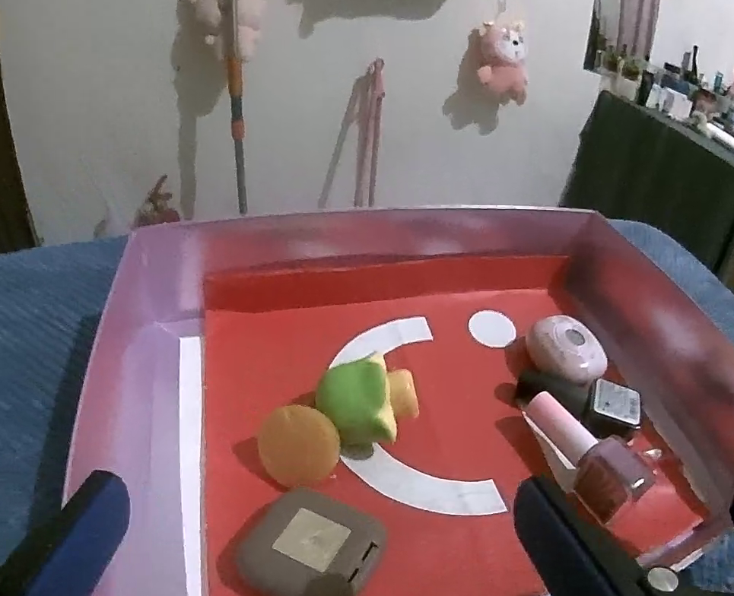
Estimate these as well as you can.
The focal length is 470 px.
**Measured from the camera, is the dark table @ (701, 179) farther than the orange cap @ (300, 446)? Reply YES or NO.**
YES

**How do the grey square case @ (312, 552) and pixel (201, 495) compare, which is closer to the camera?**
grey square case @ (312, 552)

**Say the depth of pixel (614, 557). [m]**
0.071

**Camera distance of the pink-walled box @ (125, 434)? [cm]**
17.6

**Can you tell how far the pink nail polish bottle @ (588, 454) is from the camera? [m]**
0.195

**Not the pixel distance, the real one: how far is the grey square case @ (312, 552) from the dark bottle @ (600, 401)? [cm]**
17.1

